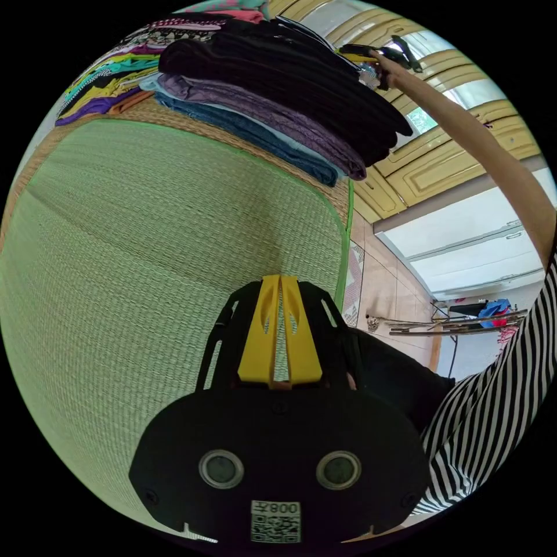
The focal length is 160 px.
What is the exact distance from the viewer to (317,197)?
13.87 inches

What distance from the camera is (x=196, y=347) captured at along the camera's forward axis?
8.32 inches

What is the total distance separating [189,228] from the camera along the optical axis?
23.1cm

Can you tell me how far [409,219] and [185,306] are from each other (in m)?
1.80

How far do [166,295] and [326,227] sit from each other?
0.34 m

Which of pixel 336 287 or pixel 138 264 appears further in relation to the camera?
pixel 336 287

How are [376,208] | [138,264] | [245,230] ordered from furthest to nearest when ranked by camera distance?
1. [376,208]
2. [245,230]
3. [138,264]

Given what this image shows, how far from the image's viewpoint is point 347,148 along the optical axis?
28.5cm

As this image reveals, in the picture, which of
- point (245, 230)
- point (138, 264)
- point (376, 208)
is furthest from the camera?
point (376, 208)

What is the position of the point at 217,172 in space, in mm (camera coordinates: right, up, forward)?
(-122, 217, 262)

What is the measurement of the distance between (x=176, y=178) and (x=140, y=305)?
229 millimetres

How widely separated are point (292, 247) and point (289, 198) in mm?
112

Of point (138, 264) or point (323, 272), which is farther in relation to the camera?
point (323, 272)

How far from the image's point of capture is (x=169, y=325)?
0.654ft

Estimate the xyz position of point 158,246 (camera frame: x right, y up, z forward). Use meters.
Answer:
(-0.188, 0.057, 0.207)

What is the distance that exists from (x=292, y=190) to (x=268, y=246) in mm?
151

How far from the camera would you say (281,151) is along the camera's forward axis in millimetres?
312

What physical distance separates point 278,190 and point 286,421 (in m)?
0.36

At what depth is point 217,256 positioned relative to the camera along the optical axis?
0.24 m

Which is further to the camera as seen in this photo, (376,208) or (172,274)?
(376,208)

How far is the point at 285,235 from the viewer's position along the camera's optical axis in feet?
0.99

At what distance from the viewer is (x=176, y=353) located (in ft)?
0.65

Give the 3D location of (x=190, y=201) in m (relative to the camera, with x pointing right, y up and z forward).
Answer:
(-0.154, 0.142, 0.236)
